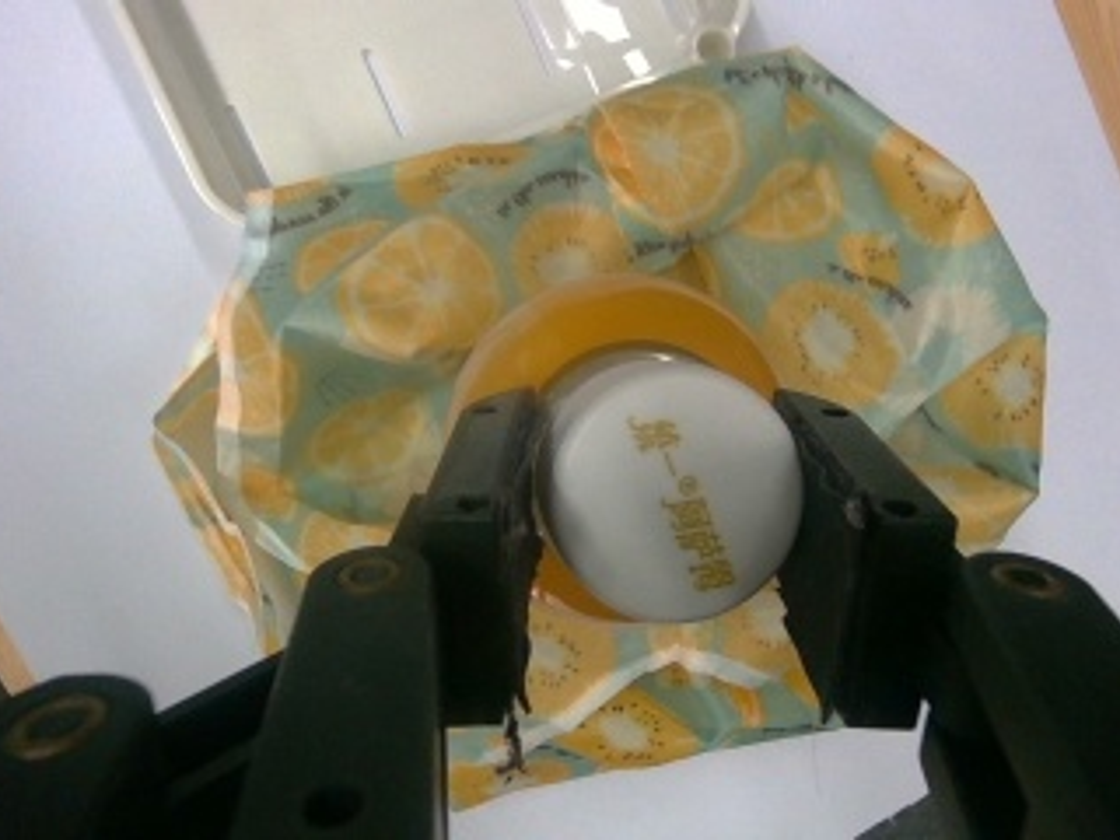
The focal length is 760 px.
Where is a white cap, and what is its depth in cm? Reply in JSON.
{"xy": [673, 484], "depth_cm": 9.1}
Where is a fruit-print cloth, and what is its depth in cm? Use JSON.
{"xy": [733, 183], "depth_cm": 25.0}
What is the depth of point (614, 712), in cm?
25.3
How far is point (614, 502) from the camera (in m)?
0.09
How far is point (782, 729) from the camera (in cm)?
26.6
